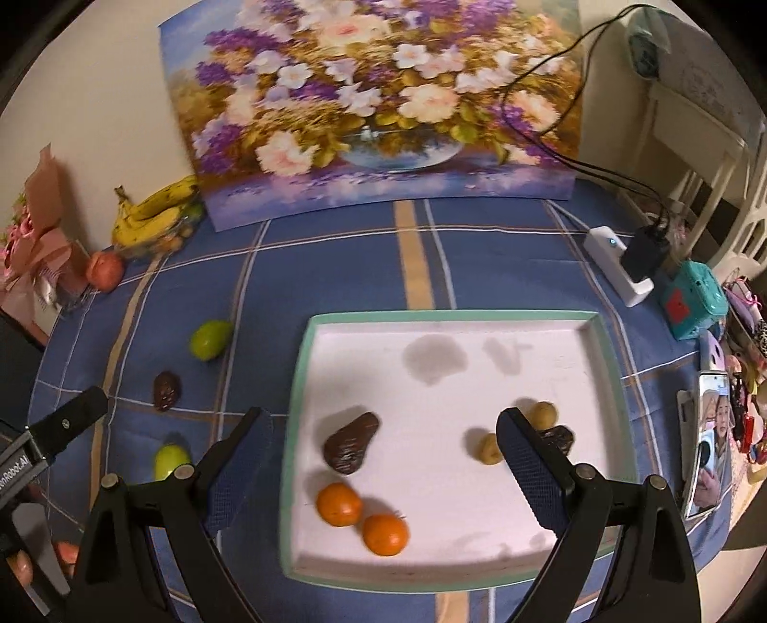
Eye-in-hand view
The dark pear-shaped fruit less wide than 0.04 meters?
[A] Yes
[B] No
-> A
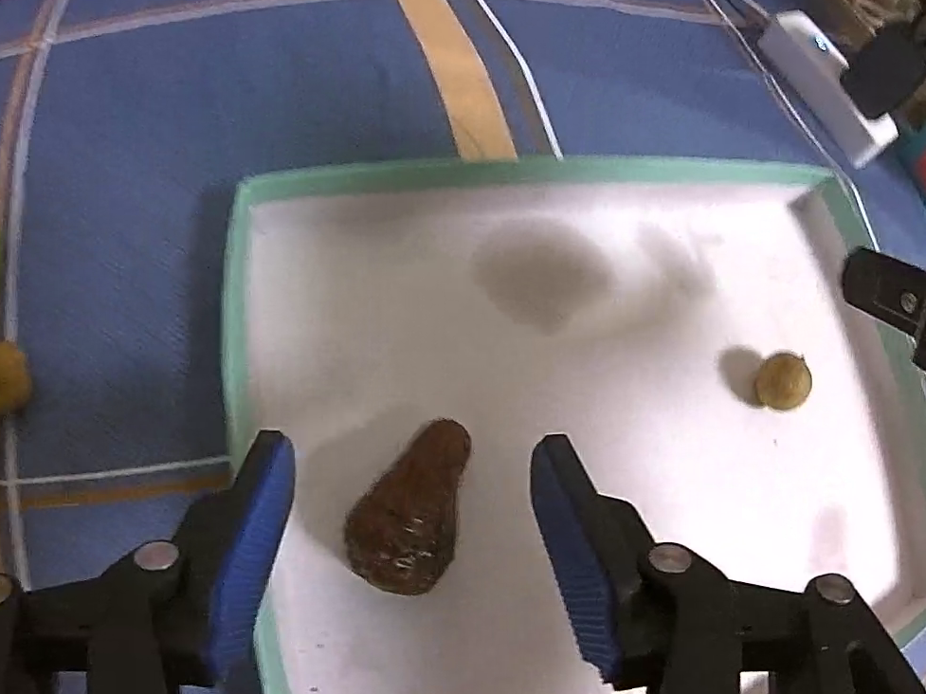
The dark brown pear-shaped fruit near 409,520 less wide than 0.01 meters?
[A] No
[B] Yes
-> A
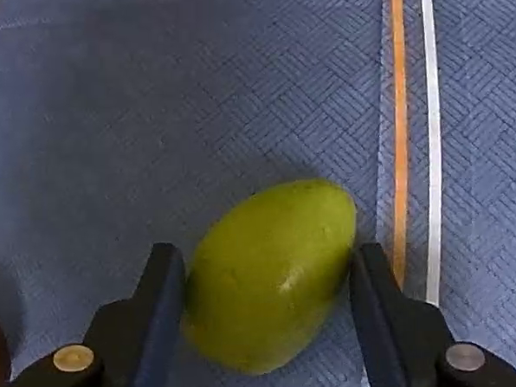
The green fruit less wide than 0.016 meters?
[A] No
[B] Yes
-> A
